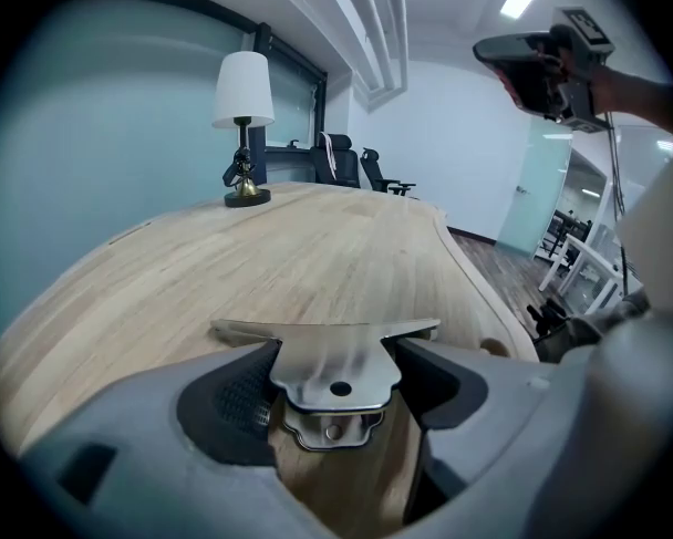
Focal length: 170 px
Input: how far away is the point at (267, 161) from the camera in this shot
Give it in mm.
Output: 1022 millimeters
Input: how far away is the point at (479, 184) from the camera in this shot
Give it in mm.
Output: 1784 millimeters
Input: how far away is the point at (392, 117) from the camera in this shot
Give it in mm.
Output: 1750 millimeters
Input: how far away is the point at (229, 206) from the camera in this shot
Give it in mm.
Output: 388 millimeters
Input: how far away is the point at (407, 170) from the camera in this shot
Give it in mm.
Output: 2074 millimeters
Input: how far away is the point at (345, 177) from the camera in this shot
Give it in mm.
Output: 1447 millimeters
